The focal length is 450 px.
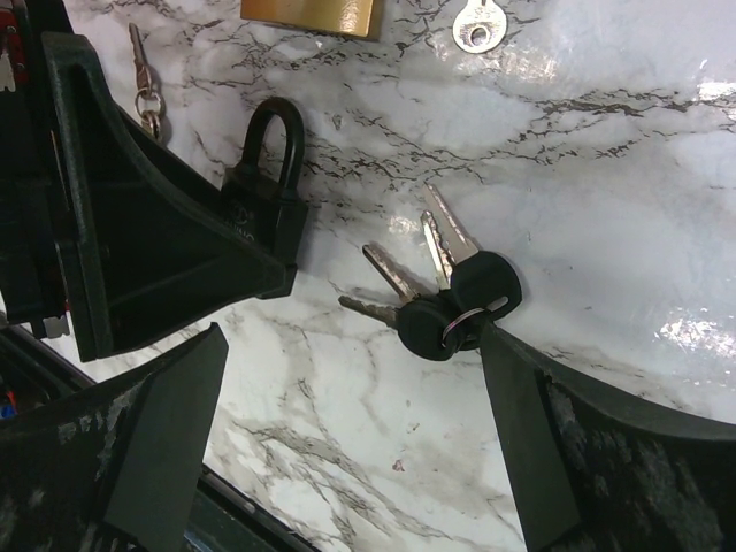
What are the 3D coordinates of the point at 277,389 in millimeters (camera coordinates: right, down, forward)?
(-58, 68, 279)

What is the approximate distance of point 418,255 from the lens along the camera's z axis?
0.674 ft

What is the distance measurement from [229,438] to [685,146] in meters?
0.311

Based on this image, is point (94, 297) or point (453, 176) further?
point (453, 176)

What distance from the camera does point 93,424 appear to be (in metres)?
0.079

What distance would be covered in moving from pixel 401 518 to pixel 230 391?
136 mm

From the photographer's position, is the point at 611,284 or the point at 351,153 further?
the point at 351,153

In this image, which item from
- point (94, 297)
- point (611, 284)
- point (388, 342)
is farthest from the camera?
point (388, 342)

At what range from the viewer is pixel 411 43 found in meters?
0.179

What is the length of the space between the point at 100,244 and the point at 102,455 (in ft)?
0.283

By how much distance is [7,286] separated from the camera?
138 mm

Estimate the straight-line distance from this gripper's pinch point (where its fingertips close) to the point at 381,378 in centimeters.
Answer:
9.4

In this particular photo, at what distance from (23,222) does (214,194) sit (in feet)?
0.337

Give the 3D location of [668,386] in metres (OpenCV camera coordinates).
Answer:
(0.113, 0.041, 0.170)

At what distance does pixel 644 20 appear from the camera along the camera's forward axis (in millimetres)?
142

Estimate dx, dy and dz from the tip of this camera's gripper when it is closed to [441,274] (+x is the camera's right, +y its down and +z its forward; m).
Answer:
(0.037, -0.021, 0.052)

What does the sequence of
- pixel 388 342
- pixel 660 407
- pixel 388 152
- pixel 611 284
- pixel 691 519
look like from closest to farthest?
pixel 691 519
pixel 660 407
pixel 611 284
pixel 388 152
pixel 388 342

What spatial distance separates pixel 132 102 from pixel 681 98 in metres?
0.275

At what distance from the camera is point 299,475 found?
0.963 feet

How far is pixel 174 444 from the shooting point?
11.0cm

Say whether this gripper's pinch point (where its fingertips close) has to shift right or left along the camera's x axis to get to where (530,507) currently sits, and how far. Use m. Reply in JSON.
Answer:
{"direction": "right", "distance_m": 0.044}

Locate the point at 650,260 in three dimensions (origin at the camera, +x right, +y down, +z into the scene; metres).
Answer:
(0.100, -0.006, 0.160)

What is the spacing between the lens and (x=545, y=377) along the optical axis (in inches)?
3.86

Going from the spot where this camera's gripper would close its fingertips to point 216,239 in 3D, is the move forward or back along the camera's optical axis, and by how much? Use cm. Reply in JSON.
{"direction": "forward", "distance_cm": 2.4}

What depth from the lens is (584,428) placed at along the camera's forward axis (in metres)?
0.079

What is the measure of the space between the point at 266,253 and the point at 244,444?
18.0 centimetres

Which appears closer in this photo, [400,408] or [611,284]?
[611,284]
